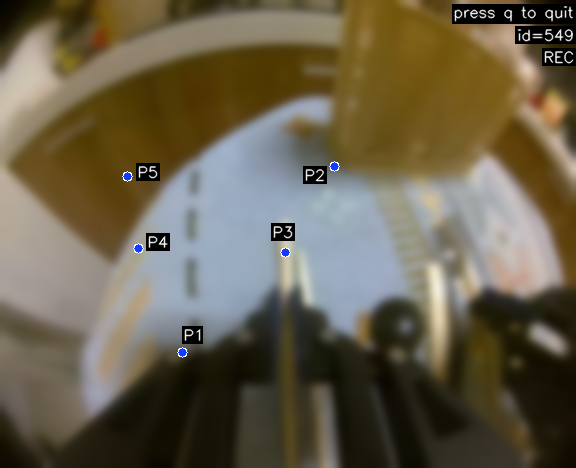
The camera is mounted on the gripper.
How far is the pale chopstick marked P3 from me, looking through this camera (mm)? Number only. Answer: 144
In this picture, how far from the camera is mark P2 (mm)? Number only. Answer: 181
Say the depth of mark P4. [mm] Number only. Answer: 143
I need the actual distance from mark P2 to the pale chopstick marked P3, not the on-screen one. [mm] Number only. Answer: 90
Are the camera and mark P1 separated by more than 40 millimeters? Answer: yes
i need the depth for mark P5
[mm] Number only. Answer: 338
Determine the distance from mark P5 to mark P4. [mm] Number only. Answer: 306
